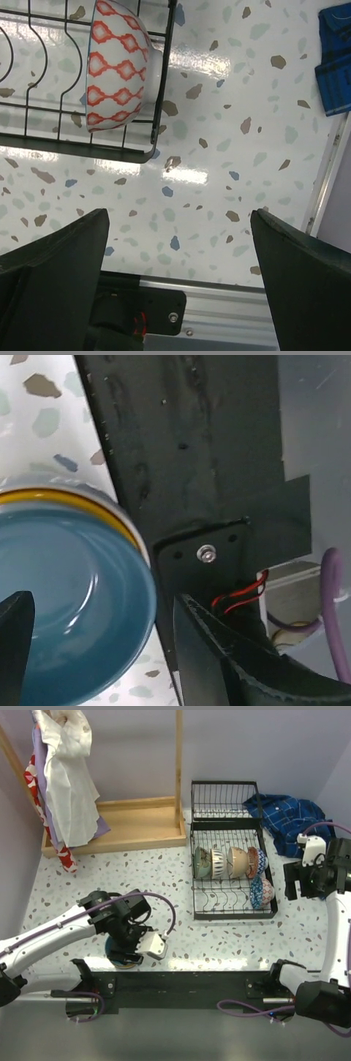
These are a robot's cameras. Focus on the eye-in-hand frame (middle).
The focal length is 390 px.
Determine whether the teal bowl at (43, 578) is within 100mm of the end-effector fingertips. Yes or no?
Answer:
Yes
